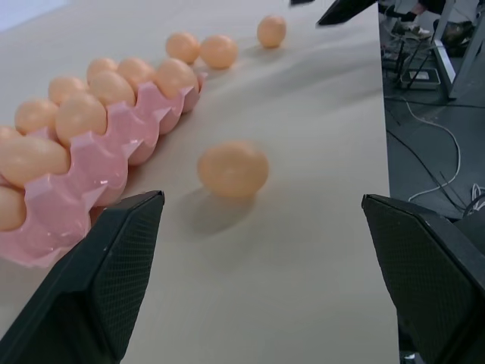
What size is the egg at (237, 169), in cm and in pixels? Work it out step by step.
Physical size ≈ 4.6 cm
Endpoints: (197, 169), (268, 169)
Size in pixels = 268 - 197 = 71 px
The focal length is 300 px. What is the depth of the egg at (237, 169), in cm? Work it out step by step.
Distance = focal length · physical size / size in pixels = 300 · 4.6 / 71 = 19.4 cm
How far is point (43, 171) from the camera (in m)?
0.187
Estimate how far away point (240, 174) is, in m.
0.184
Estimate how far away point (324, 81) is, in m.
0.318
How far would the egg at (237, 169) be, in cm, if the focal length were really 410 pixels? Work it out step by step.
Distance = focal length · physical size / size in pixels = 410 · 4.6 / 71 = 26.6 cm
